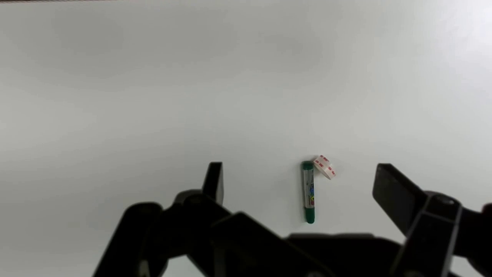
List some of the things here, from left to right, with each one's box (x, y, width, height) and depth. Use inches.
green marker: [302, 161, 13, 63]; 19.6 in
white red tape roll: [313, 155, 23, 25]; 19.1 in

